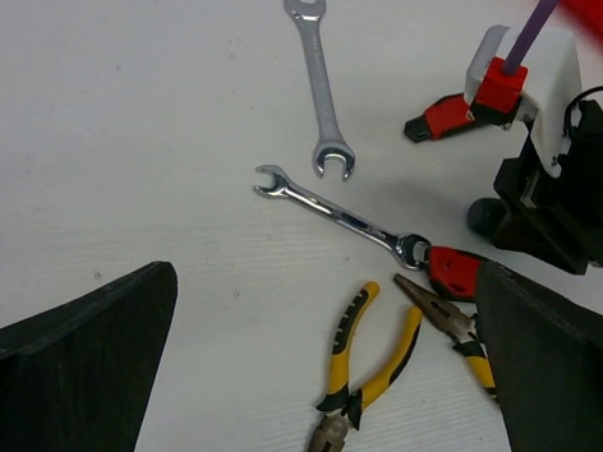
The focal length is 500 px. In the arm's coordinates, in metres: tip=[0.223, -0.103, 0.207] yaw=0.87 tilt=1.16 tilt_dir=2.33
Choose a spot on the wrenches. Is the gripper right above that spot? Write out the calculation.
Wrenches: pixel (322, 83)
Spot straight below the gripper: (258, 318)
Error right in the image ~ 0.041 m
Error up in the image ~ 0.185 m
Image right, in the arm's axes = (cos(yaw), sin(yaw)) = (cos(0.87), sin(0.87)) = (0.645, 0.764)
Image up, in the arm's axes = (-sin(yaw), cos(yaw)) = (-0.764, 0.645)
Move = error right * image right + error up * image up = 0.041 * (0.645, 0.764) + 0.185 * (-0.764, 0.645) = (-0.115, 0.151) m
Goal = tip + move = (0.223, -0.103) + (-0.115, 0.151) = (0.108, 0.048) m
Distance to move = sqrt((-0.115)**2 + 0.151**2) = 0.190 m
Lined up (within 0.02 m)? 0.190 >= 0.02, so no
